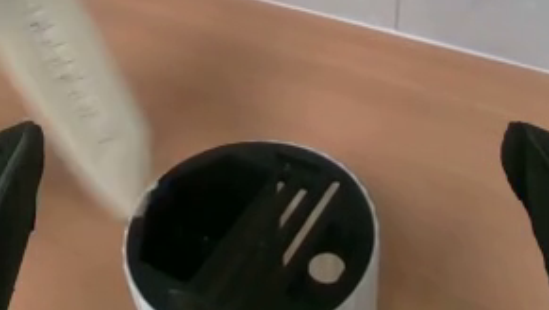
The depth of the surface at <89, 269> is 57.7 cm.
The distance from the camera to the surface at <97, 282> is 56.5 cm.
Comparing the surface at <229, 235> and the surface at <544, 74>, the more distant object is the surface at <544, 74>.
